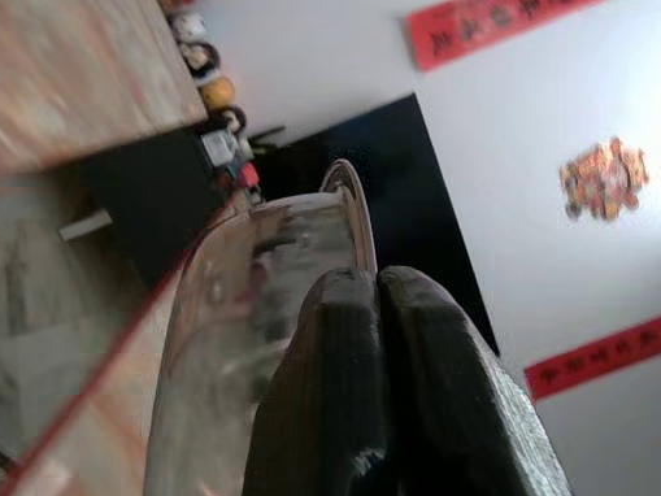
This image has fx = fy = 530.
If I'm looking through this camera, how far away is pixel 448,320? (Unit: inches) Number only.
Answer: 2.8
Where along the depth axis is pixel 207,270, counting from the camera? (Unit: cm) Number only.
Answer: 15.5
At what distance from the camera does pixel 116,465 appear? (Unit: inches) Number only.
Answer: 13.0
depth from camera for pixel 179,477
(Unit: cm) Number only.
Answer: 11.8
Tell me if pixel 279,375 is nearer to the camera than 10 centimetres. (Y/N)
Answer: Y
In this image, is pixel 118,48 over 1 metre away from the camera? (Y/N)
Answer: N
